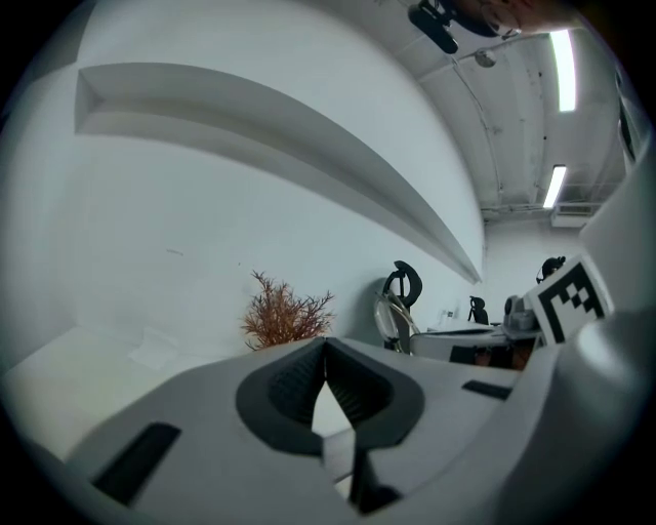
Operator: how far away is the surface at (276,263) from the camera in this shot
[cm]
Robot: 43.3
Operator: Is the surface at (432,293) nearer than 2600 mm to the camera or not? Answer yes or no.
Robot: Yes.
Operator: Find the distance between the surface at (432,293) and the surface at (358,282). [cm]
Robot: 87.5
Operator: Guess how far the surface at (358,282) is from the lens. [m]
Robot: 0.616
